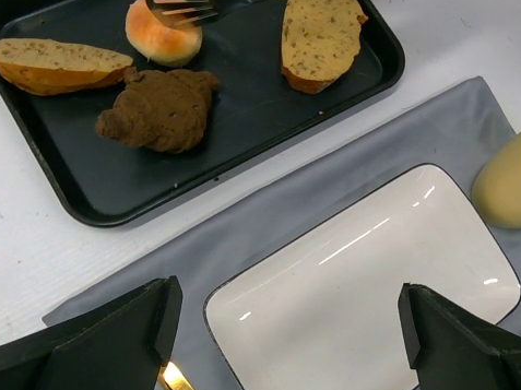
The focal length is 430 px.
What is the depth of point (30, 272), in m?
0.34
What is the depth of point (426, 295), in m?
0.13
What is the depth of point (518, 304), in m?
0.38
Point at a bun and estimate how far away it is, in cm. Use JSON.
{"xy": [172, 48], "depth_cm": 36.8}
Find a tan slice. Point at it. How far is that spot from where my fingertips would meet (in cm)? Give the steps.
Where the fingertips would meet: at (287, 292), depth ≈ 14.9 cm
Tan slice: at (322, 21), depth ≈ 40.9 cm
Forward = object depth - fingertip depth = 40.9 - 14.9 = 26.0 cm
Right of the fingertips ≈ 2.3 cm
Down from the fingertips ≈ -23.0 cm
Distance = √(forward² + right² + down²) = √(26.0² + 2.3² + (-23.0)²) = 34.8 cm
